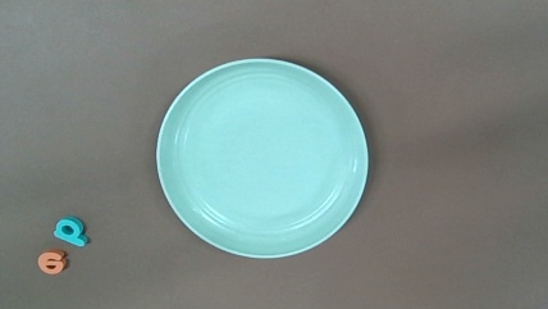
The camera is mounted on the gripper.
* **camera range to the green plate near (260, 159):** 48.7 centimeters
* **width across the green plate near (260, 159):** 20.0 centimeters
